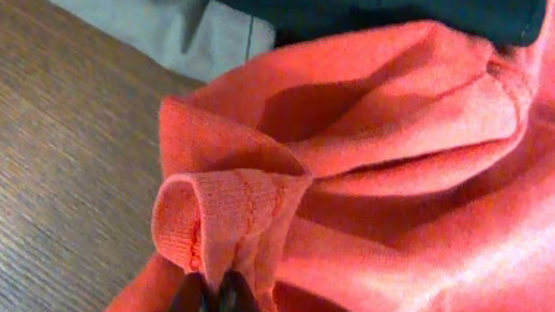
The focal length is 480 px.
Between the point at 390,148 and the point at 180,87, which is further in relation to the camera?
the point at 180,87

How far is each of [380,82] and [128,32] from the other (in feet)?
0.28

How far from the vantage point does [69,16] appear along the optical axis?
6.75 inches

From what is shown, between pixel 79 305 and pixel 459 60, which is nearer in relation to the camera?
pixel 459 60

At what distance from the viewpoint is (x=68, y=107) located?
0.555 feet

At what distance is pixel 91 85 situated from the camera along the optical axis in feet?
0.56

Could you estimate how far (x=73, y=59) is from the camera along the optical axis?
170 mm

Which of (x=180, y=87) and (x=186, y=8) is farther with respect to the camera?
(x=180, y=87)

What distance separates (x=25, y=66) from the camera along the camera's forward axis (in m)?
0.17

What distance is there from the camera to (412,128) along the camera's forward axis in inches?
5.81

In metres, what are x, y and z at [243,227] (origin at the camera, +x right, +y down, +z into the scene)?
(-0.007, 0.015, 0.100)

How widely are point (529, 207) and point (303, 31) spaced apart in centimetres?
9.2

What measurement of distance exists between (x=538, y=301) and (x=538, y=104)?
6.6 cm

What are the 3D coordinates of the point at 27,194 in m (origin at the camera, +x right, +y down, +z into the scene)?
(-0.092, 0.014, 0.166)

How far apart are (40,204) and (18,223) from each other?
1.1 centimetres

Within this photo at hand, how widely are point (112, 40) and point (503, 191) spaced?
14.6 cm

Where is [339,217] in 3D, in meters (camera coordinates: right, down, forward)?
(0.019, 0.020, 0.159)

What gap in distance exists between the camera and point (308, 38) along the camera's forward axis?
0.15 meters

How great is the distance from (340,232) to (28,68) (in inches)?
5.04

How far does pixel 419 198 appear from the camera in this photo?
0.16 m

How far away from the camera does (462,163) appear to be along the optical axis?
157 millimetres
